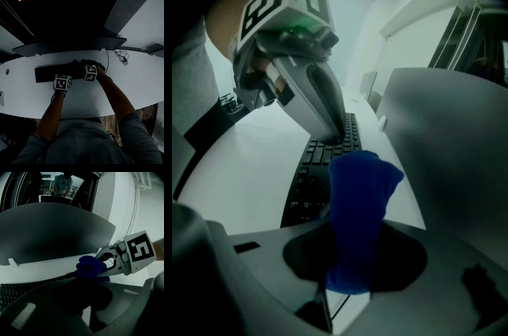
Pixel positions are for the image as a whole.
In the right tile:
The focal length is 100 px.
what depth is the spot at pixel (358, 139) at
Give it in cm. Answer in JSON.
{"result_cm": 24.6}

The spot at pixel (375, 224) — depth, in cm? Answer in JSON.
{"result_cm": 6.7}

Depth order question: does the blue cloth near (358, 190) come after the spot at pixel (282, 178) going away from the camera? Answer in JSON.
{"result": false}

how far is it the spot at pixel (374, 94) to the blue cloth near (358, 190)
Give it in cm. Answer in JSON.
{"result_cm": 127.6}

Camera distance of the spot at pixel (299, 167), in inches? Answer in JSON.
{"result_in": 7.1}

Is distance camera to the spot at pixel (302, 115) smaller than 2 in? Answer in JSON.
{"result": false}

